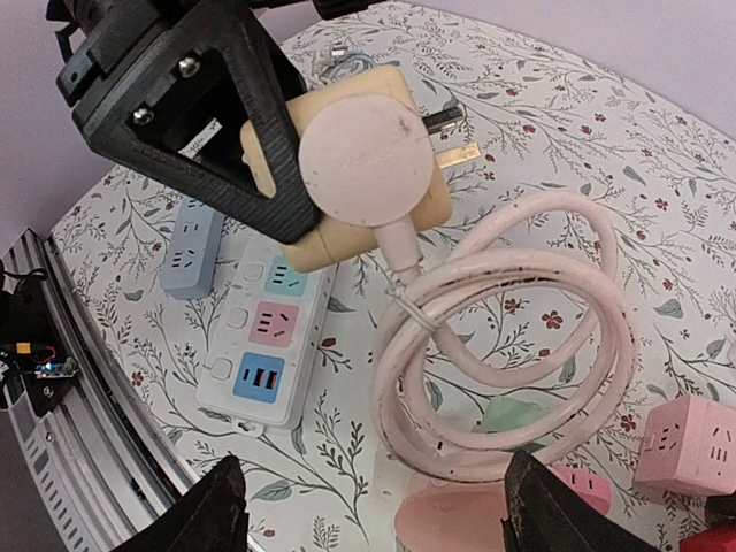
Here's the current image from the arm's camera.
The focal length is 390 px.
If someone looked at this image through the back of the sheet, on which side of the pale pink round socket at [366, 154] would they see the pink cube plug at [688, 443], left or right?
[A] left
[B] right
=> [A]
From the camera's view, does the pink cube plug add to the count of things on the gripper's right side?
[A] no
[B] yes
=> [B]
To make 'the pink cube plug is ___ the camera than the pale pink round socket' true, which would you put in the blank, closer to or farther from?
[A] farther from
[B] closer to
=> [A]
If you scatter-plot the objects' pixel coordinates on matplotlib's default y-up axes without inverting them, which of the pale pink round socket or the pink cube plug is plotted lower?
[A] the pale pink round socket
[B] the pink cube plug
=> [A]
